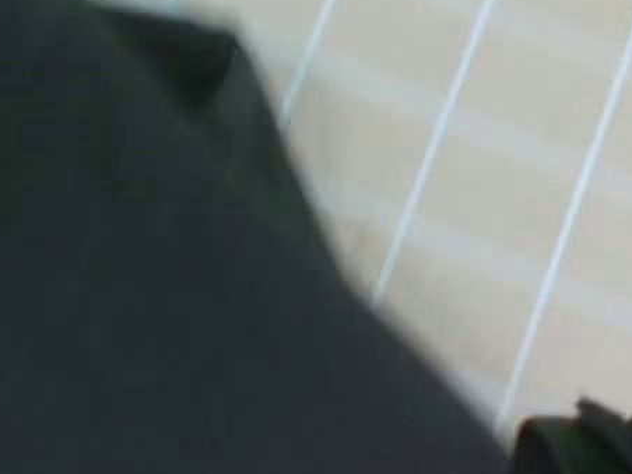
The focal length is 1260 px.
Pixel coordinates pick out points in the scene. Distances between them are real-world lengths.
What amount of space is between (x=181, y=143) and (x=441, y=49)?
3.92 inches

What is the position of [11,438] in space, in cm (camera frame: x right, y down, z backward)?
(-8.1, 5.4, -33.3)

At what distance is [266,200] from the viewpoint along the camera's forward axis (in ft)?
1.21

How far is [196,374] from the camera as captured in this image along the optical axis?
349 mm

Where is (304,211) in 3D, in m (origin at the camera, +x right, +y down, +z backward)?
(-0.003, -0.007, -0.376)

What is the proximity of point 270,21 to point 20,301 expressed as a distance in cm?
12.6

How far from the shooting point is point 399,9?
0.41m

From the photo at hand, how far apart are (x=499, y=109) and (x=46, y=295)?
0.16 meters

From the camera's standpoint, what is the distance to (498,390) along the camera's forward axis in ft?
1.29

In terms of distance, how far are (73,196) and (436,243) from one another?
4.53 inches

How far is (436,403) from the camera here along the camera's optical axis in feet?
1.21

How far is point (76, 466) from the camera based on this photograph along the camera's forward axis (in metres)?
0.34

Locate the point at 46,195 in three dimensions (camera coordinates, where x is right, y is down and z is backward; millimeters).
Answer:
(-74, -11, -346)

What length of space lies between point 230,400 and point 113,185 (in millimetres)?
68

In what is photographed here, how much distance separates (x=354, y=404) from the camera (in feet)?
1.18

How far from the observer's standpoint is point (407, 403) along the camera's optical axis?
1.196ft

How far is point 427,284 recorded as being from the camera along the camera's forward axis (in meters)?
0.40

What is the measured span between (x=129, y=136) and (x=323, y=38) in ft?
0.27
